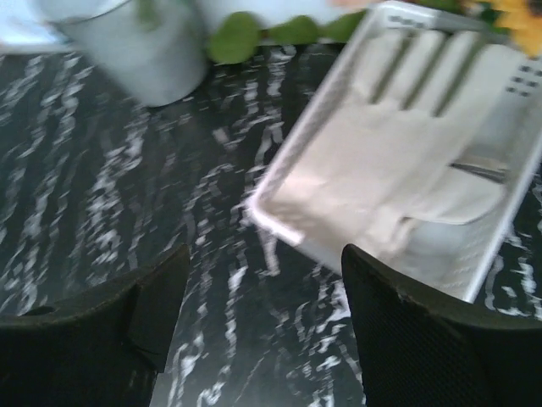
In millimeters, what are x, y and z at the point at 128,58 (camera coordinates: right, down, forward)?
(-180, -186, 413)

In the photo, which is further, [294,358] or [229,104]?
[229,104]

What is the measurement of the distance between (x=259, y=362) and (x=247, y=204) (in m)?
0.18

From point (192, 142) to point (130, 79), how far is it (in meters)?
0.12

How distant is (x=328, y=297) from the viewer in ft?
1.20

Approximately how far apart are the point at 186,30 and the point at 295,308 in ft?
1.23

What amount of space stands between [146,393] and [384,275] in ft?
0.26

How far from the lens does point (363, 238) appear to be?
0.32m

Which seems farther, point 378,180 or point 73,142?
point 73,142

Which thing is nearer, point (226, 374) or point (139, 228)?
point (226, 374)

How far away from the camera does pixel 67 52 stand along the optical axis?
0.58 m

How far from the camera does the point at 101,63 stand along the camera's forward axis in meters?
0.43

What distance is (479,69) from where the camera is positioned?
1.015 ft

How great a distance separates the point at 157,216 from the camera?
44.0 cm

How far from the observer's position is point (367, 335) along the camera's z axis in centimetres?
11.2

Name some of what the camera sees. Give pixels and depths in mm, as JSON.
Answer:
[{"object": "white storage basket", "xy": [284, 222], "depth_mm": 335}, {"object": "cream-white glove", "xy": [406, 153], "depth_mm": 324}]

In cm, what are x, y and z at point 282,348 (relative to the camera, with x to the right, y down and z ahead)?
(1.2, 15.2, 35.7)

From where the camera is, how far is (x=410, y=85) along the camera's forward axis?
0.34 m
